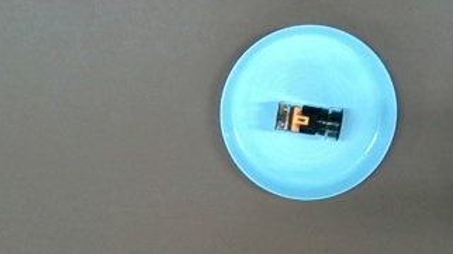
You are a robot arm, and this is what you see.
1. What distance separates the blue plate from the camera (cm)?
58.0 cm.
2. will need to grip the blue plate, how wide is it
I need it in cm.
18.6 cm.
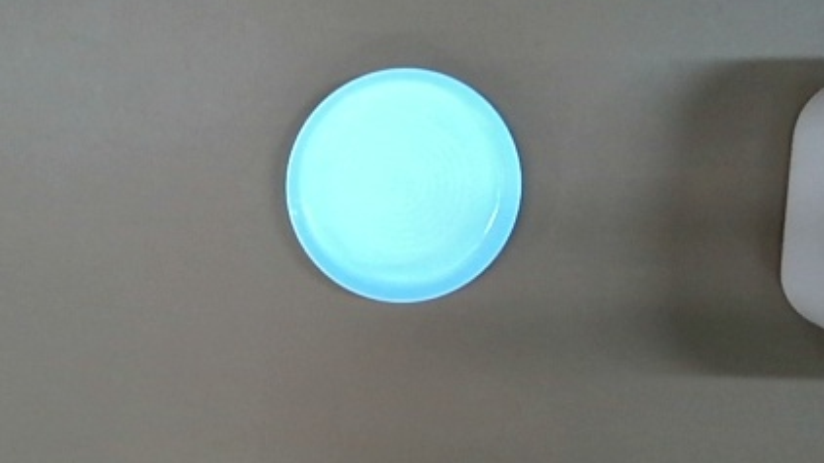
3. What distance separates the blue plate from the camera (cm)?
61.1 cm.
